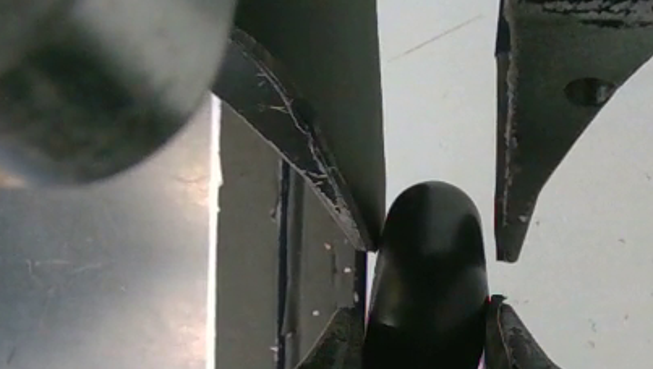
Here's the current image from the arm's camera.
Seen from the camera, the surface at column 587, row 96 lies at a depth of 107 millimeters.
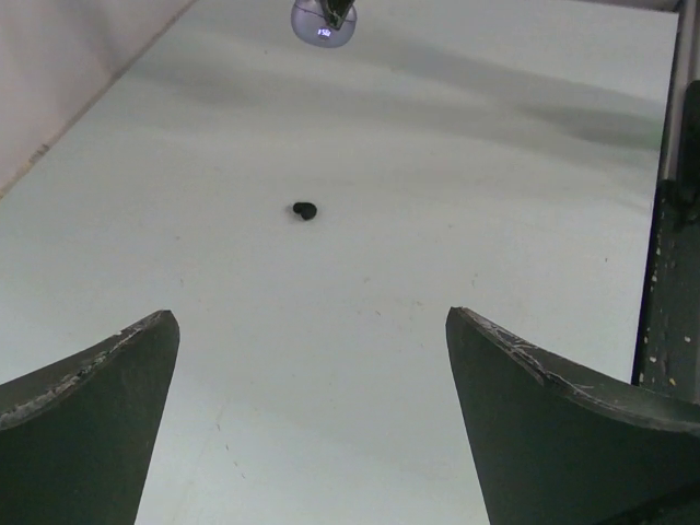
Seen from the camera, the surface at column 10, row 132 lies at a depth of 563 millimeters.
